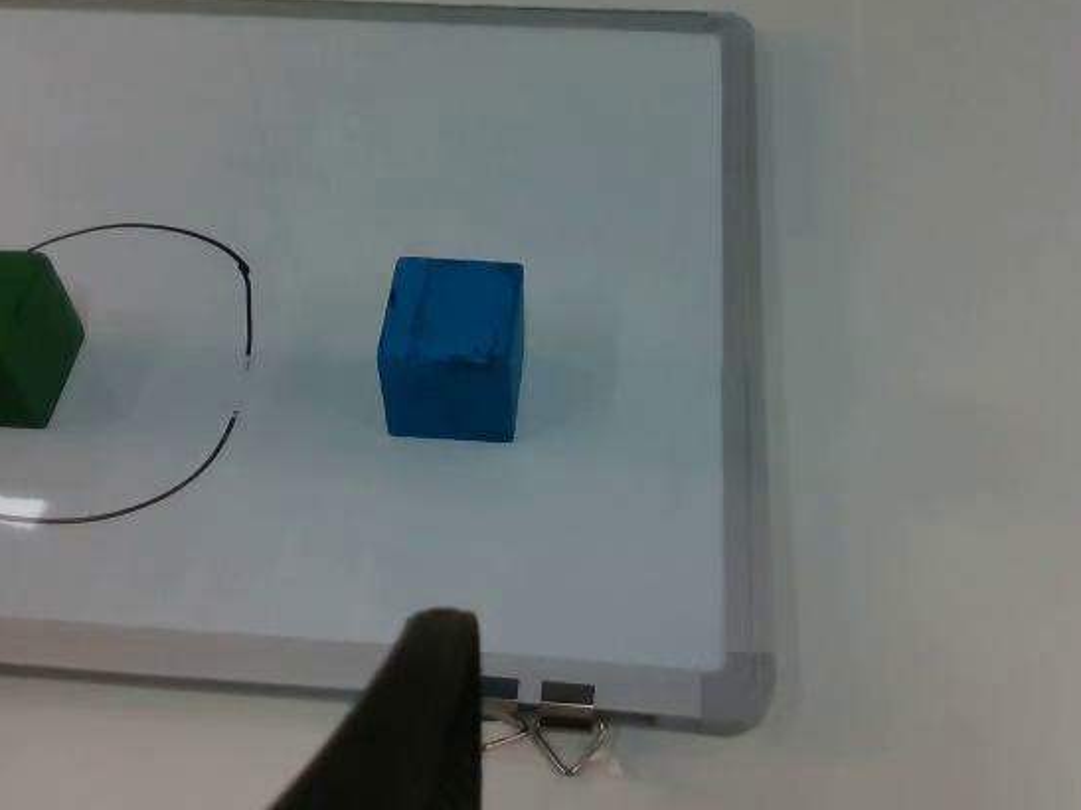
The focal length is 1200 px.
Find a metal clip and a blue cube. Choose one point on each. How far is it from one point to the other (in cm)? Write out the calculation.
Metal clip: pixel (564, 739), depth ~ 38.7 cm
Blue cube: pixel (451, 350), depth ~ 41.8 cm
Gap in the image plane ~ 13.1 cm
Depth gap = 41.8 - 38.7 = 3.1 cm
Total distance = sqrt(gap in the image plane**2 + depth gap**2) = sqrt(13.1**2 + 3.1**2) = 13.5 cm
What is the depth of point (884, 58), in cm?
60.2
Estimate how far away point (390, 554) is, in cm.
42.7
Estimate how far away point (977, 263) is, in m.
0.51
